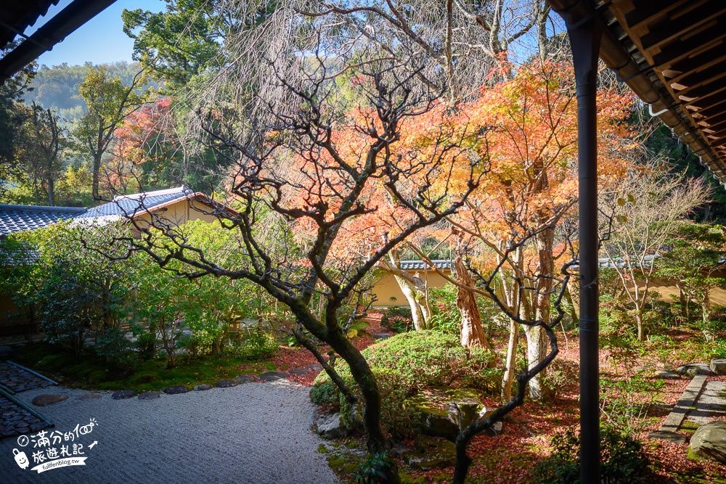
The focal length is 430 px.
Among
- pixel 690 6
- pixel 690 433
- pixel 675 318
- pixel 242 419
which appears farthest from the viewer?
pixel 675 318

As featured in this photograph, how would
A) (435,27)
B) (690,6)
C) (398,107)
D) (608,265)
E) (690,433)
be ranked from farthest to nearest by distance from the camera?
(608,265) > (435,27) > (690,433) > (398,107) > (690,6)

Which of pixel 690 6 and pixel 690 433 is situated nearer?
pixel 690 6

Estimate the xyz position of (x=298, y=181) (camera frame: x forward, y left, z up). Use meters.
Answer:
(8.80, 1.32, 1.23)

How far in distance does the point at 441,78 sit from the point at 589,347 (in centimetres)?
652

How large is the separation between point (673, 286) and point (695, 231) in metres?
3.63

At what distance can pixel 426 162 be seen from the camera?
16.4ft

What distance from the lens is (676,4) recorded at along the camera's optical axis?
2.41 meters

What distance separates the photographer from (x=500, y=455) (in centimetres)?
565

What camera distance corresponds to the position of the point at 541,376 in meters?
7.66

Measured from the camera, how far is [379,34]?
7.71 m

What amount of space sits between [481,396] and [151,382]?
6281 mm

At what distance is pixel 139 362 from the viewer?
9.22 meters

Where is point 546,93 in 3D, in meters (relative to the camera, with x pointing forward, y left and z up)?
(5.68, -2.41, 1.96)

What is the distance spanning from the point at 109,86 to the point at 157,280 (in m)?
15.2

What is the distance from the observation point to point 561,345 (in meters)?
11.9

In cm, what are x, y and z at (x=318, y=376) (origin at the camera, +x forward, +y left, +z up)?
(815, 84, -254)

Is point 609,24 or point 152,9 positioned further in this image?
point 152,9

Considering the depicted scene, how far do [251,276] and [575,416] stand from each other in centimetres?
594

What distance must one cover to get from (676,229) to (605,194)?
1990mm

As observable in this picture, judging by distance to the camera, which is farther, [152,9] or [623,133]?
[152,9]

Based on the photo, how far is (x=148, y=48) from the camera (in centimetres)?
1903

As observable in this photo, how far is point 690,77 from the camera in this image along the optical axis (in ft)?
10.3
